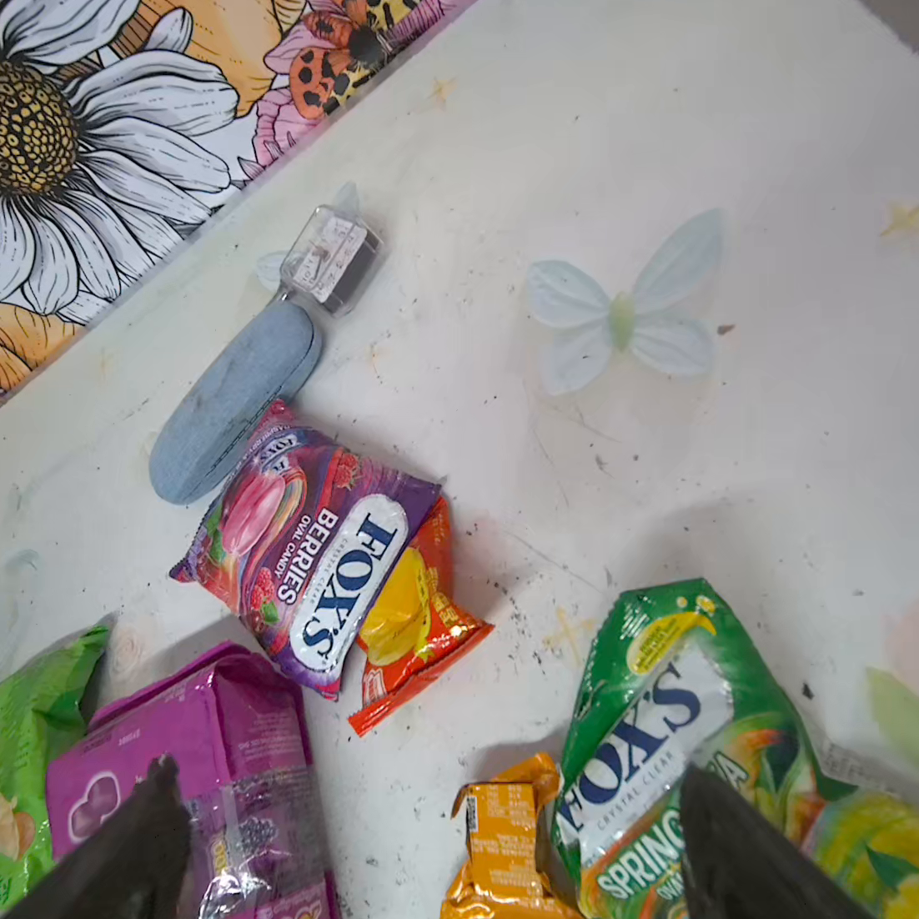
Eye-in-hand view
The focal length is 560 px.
[INFO] jaw tip to the pink packet at 222,715 distance: 215 mm
